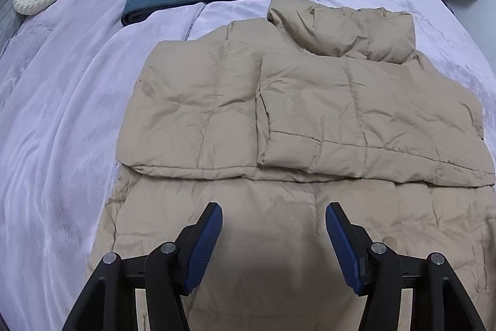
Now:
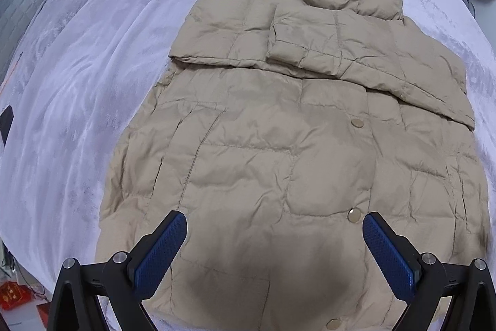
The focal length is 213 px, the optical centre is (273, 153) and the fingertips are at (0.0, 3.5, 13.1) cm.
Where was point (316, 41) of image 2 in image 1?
[328, 120]
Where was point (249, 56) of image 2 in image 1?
[232, 161]
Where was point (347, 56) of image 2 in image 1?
[373, 141]
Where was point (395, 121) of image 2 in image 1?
[427, 217]
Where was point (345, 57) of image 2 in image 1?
[371, 144]
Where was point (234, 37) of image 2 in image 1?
[204, 120]
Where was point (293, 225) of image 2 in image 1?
out of view
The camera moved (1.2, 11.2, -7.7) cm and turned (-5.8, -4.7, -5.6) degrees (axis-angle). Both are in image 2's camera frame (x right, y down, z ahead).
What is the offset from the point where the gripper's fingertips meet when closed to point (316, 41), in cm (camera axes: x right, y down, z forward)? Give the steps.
Match in image 1: (328, 120)
Lens distortion: too large to triangulate
Depth ≈ 25.7 cm
Right of the camera ≈ 5.8 cm
Down from the camera ≈ -15.3 cm
Offset = (right, down, depth) − fingertips = (5.8, -15.3, 25.7) − (0.0, 3.5, 13.1) = (5.8, -18.8, 12.6) cm
If I closed now, would that point be between the fingertips? no
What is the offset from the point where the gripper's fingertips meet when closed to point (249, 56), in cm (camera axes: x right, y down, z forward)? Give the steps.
Match in image 1: (232, 161)
Lens distortion: too large to triangulate
Depth ≈ 25.6 cm
Right of the camera ≈ -3.1 cm
Down from the camera ≈ -12.7 cm
Offset = (right, down, depth) − fingertips = (-3.1, -12.7, 25.6) − (0.0, 3.5, 13.1) = (-3.1, -16.2, 12.5) cm
If I closed now, would that point be between the fingertips? no
